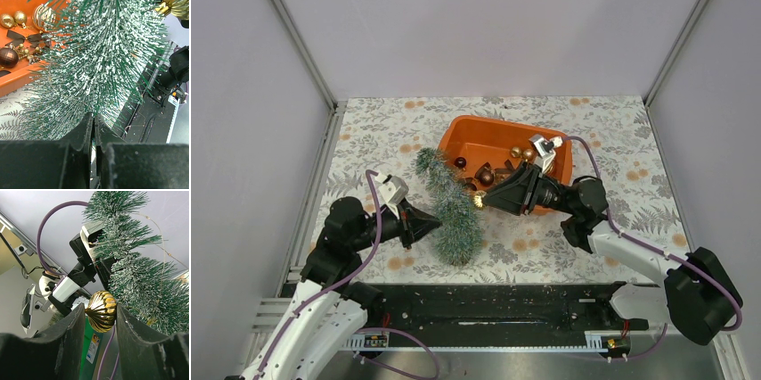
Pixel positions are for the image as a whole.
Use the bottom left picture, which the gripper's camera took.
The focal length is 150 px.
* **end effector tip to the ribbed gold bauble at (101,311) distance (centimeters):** 1.7
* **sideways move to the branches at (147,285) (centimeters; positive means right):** 5.5
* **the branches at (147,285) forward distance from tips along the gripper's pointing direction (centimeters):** 3.5
